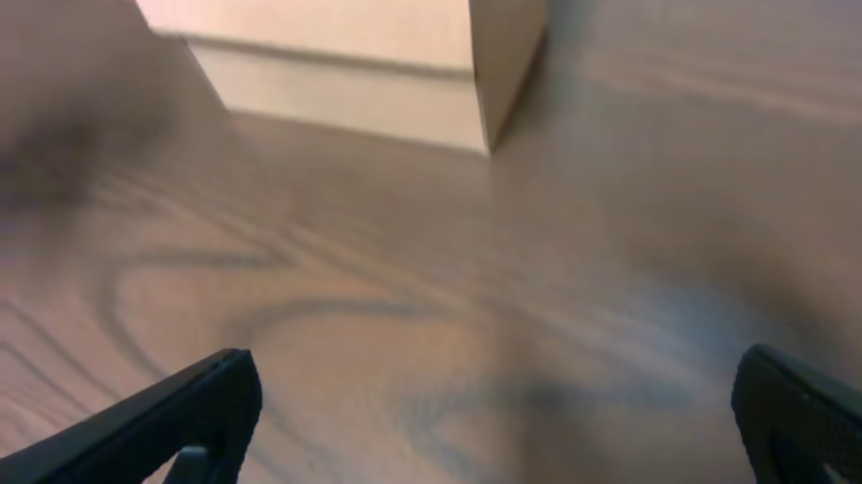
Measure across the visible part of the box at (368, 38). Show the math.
Physical size ≈ 21.3 cm
Opposite edges: (184, 38), (540, 38)
Size in the image = 540 − 184 = 356 px
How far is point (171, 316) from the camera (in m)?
0.246
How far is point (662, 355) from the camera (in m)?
0.211
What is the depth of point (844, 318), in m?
0.214
